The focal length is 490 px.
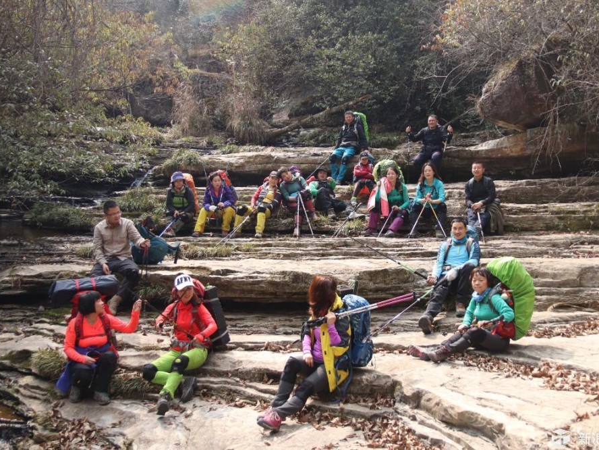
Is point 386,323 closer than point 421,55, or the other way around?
point 386,323

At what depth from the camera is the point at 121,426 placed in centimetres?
576

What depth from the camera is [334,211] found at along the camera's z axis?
12.7 meters

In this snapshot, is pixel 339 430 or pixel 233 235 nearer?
pixel 339 430

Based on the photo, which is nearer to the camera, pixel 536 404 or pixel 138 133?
pixel 536 404

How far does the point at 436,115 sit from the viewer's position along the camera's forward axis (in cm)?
2015

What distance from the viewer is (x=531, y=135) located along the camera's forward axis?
14.3 meters

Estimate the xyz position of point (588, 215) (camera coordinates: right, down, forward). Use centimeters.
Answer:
(671, -23, 1140)

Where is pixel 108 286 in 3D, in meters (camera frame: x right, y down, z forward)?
(-2.69, 0.87, 6.90)

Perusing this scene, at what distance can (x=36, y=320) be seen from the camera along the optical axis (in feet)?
27.5

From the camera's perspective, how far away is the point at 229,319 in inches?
331

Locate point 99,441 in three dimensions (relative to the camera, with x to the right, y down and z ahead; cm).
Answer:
(-227, 245, 556)

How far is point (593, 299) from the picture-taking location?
7.87 metres

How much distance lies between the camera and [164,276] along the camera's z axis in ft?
28.1

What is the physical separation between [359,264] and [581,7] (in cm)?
835

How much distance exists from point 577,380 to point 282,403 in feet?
10.2

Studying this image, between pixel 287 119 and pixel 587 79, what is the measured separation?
12371 millimetres

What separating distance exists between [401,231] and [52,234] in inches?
344

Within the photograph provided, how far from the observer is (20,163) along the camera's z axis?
1078 cm

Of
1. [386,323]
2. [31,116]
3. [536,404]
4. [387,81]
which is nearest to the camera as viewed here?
[536,404]

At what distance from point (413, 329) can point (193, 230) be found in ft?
21.4

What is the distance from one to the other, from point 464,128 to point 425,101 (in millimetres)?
1947

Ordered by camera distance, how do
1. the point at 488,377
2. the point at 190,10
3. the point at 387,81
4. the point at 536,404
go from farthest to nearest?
the point at 190,10 → the point at 387,81 → the point at 488,377 → the point at 536,404
